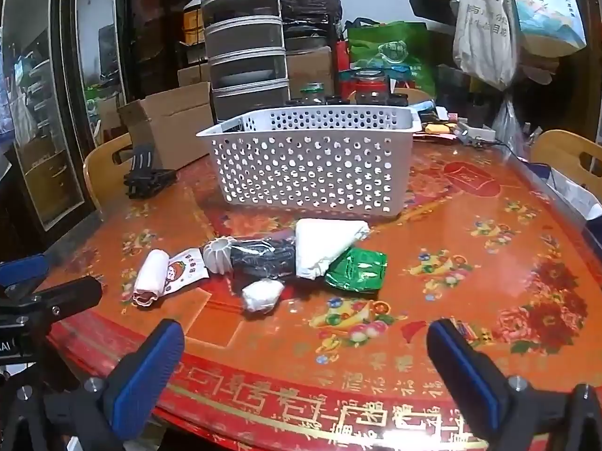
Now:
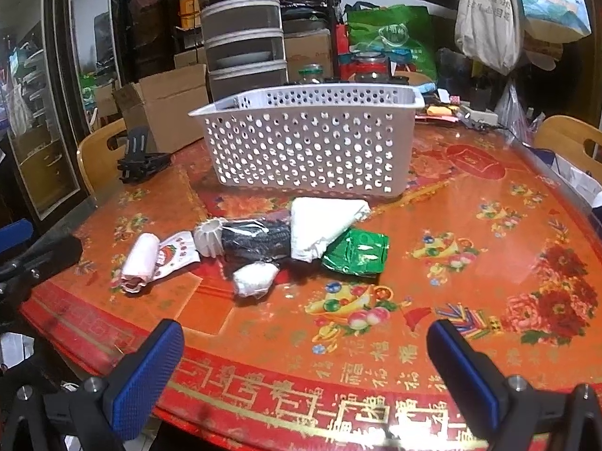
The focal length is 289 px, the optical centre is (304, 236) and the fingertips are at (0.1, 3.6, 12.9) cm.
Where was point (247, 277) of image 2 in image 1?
[255, 293]
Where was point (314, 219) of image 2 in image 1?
[317, 239]
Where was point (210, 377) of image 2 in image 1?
[221, 385]
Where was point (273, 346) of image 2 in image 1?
[280, 357]
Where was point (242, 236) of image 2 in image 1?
[250, 254]
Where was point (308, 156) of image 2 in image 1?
[310, 178]
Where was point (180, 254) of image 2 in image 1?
[189, 270]
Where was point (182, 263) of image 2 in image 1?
[192, 279]
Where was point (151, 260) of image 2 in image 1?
[162, 276]
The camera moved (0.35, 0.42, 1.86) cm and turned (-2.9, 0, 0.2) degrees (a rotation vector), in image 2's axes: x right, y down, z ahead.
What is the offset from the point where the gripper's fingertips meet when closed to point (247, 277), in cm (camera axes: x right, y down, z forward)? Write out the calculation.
In image 1: (255, 293)
Lens distortion: small
With the camera's turn undone = (255, 293) rotated by (2.9, 0, -0.2) degrees = (256, 278)
Disparity in x = 256 − 247 = 9 px, too small to triangulate
Depth ≈ 22.9 cm
Right of the camera = (x − centre x) × depth / focal length = (247 − 304) × 22.9 / 289 = -4.5 cm
Down from the camera = (y − centre y) × depth / focal length = (277 − 236) × 22.9 / 289 = 3.2 cm
Offset = (right, down, depth) − fingertips = (-4.5, 3.2, 22.9) − (0.1, 3.6, 12.9) = (-4.6, -0.4, 10.0) cm
If I closed now, would that point be between the fingertips? no
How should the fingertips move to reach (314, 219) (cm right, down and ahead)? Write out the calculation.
In image 1: (317, 239)
Lens distortion: small
With the camera's turn undone = (317, 239) rotated by (2.9, 0, -0.2) degrees = (317, 224)
Disparity in y = 224 − 219 = 5 px, too small to triangulate
Depth ≈ 25.8 cm
Right of the camera = (x − centre x) × depth / focal length = (314 − 304) × 25.8 / 289 = 0.9 cm
Down from the camera = (y − centre y) × depth / focal length = (219 − 236) × 25.8 / 289 = -1.5 cm
Offset = (right, down, depth) − fingertips = (0.9, -1.5, 25.8) − (0.1, 3.6, 12.9) = (0.8, -5.1, 12.9) cm
If I closed now, would that point be between the fingertips? no
